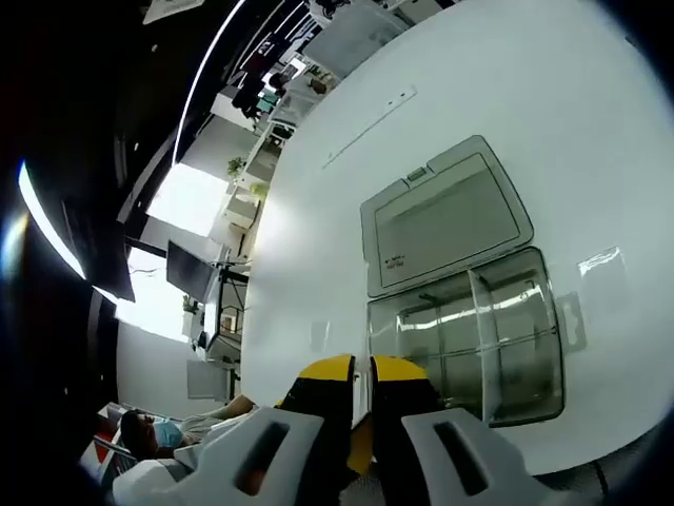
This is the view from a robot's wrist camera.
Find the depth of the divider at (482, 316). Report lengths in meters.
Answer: About 0.128 meters.
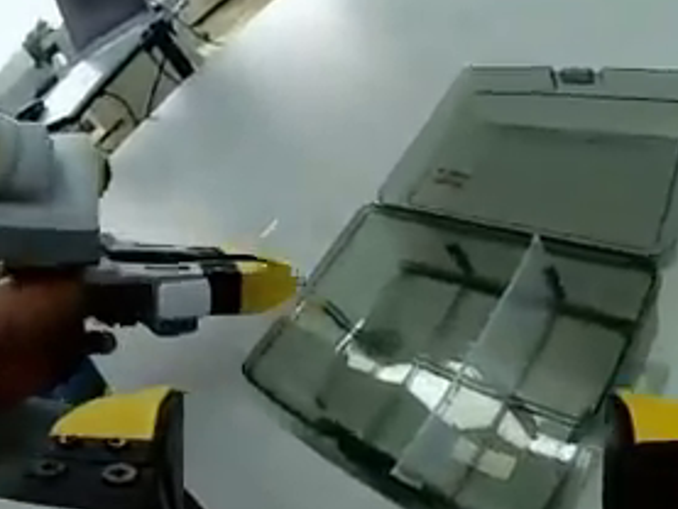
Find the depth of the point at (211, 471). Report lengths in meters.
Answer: About 0.278 meters.
